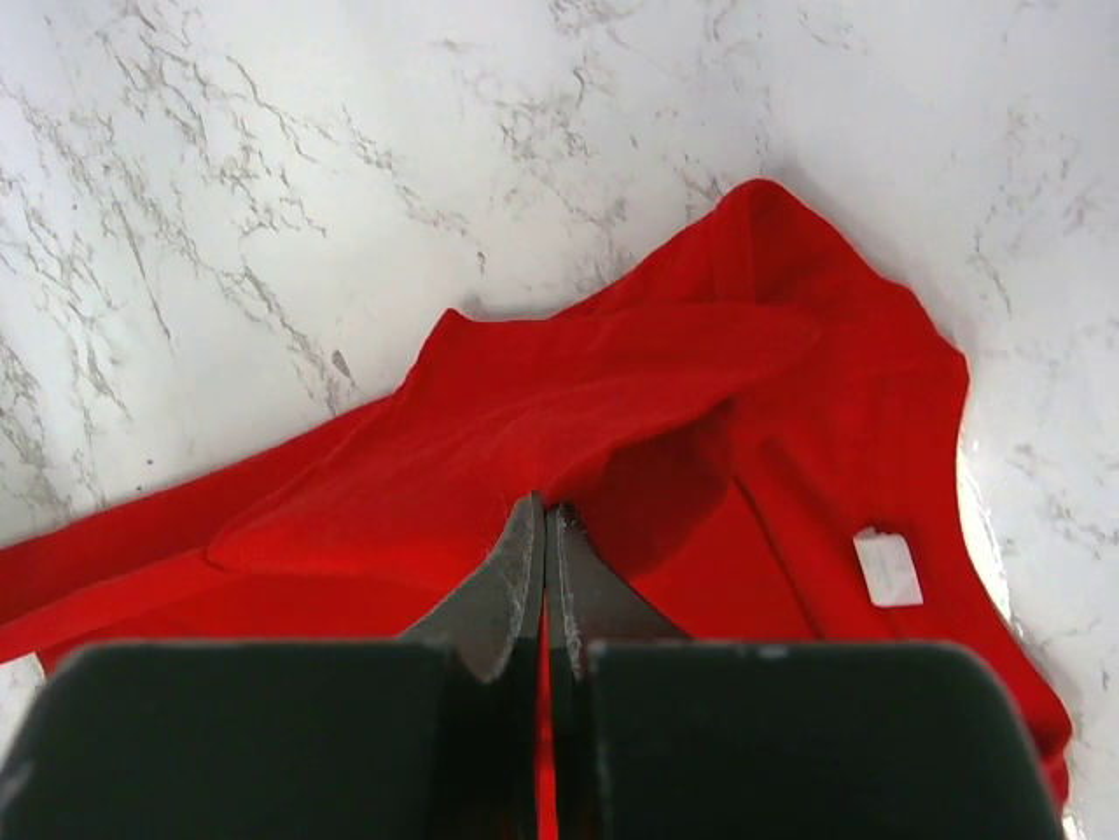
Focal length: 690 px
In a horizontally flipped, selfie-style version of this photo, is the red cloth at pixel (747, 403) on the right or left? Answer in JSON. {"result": "left"}
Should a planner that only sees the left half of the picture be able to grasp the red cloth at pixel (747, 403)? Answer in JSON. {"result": "no"}
